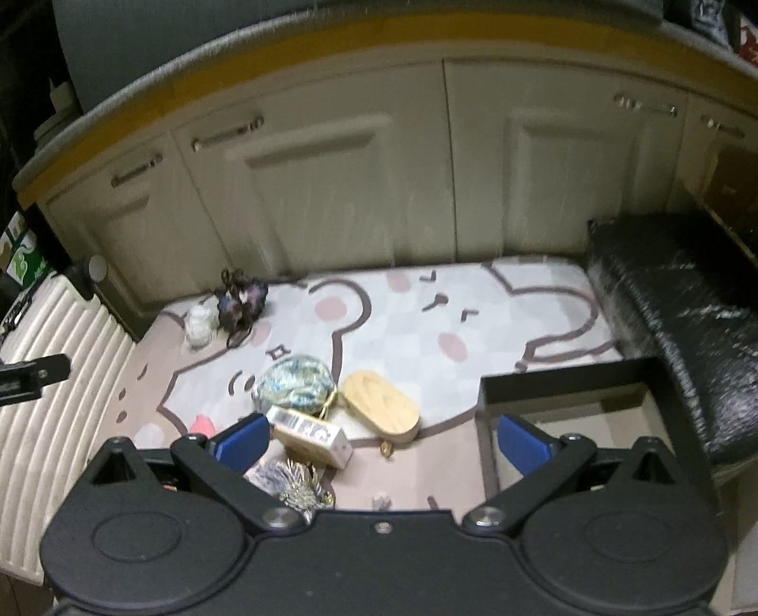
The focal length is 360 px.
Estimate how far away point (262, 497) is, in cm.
6.1
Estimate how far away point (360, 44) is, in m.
0.268
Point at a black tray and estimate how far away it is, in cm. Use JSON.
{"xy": [568, 379], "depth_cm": 30.0}
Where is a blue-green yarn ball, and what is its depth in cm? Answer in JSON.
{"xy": [294, 384], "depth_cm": 36.4}
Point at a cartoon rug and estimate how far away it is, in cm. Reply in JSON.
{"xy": [473, 312], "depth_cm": 43.9}
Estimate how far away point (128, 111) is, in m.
0.288
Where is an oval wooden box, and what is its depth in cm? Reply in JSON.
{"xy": [381, 403], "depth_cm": 34.4}
